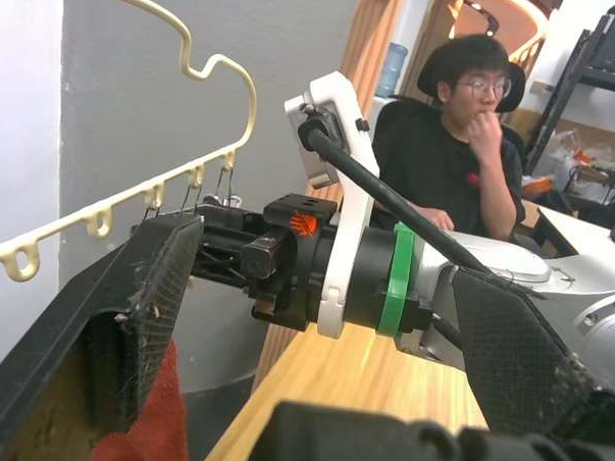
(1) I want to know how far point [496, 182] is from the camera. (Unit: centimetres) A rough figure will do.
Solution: roughly 98 cm
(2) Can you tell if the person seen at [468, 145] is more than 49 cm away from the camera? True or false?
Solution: true
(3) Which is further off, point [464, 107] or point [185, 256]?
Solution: point [464, 107]
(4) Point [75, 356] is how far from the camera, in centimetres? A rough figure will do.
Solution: roughly 6 cm
